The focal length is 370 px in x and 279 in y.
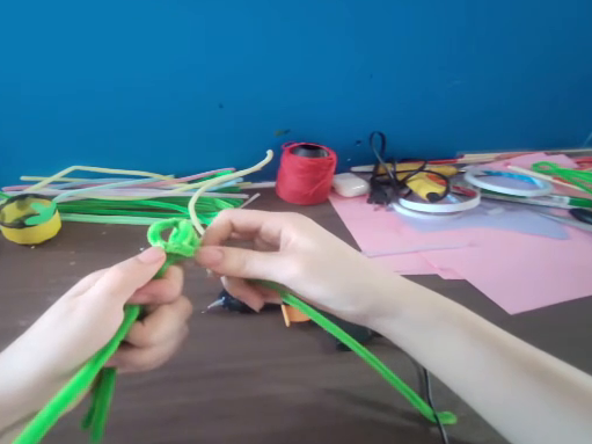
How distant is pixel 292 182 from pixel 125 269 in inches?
13.13

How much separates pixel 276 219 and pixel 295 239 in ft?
0.061

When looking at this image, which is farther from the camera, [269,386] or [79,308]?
[269,386]

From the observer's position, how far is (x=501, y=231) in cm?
49.1

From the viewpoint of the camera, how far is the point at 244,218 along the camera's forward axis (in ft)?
0.714

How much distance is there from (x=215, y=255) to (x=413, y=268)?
0.274 m

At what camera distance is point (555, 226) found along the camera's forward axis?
20.11 inches

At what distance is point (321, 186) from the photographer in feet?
1.547

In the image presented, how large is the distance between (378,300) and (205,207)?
0.946 feet

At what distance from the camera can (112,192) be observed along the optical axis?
0.427m

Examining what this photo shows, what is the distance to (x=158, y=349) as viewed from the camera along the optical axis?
7.22 inches

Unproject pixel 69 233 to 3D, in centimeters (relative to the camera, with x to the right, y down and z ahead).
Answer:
(-26.1, 2.2, 38.9)

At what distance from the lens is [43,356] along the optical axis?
150mm

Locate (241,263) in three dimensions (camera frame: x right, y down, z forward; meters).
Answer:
(-0.029, 0.029, 0.199)

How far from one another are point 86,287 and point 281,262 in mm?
98

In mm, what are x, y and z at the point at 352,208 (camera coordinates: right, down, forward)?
(67, -25, 504)

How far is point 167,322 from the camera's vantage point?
18.2 centimetres

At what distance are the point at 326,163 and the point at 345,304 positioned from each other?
0.936 ft

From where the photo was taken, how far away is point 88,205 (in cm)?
42.2
